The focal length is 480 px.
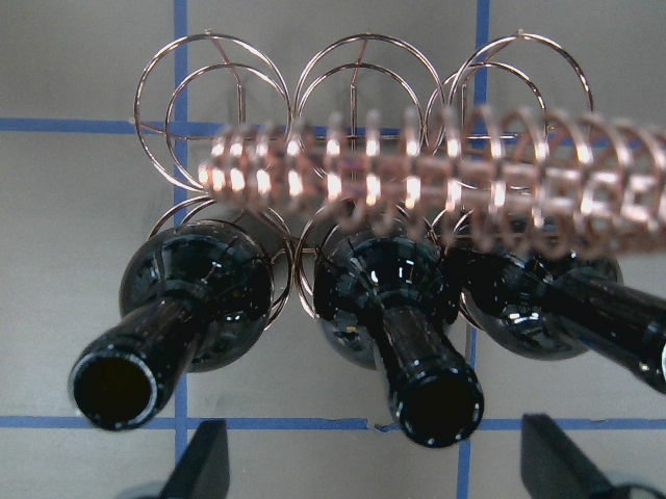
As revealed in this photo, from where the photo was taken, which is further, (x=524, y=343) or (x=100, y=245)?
(x=100, y=245)

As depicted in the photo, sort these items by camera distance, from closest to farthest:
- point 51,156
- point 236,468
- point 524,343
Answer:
point 524,343
point 51,156
point 236,468

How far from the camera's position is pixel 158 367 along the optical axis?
13.5 centimetres

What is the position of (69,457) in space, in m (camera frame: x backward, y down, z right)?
(-0.394, 0.174, -0.222)

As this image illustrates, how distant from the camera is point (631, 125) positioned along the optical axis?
0.387 metres

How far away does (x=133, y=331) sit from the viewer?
141mm

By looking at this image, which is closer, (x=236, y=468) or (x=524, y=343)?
(x=524, y=343)

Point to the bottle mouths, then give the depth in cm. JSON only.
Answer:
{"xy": [437, 400], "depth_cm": 14.2}

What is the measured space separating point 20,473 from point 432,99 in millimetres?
453

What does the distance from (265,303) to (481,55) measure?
0.282 meters

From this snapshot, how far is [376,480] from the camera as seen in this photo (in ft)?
1.335

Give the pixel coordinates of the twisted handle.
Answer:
(416, 186)

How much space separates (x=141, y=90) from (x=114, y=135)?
40mm

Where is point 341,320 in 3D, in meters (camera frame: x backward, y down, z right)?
(-0.225, 0.035, 0.001)

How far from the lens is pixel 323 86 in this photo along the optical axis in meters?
0.376

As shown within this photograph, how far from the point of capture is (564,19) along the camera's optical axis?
381 millimetres

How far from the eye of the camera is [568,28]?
15.01 inches

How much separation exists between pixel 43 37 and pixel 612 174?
0.399m

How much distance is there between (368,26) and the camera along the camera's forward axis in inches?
14.73
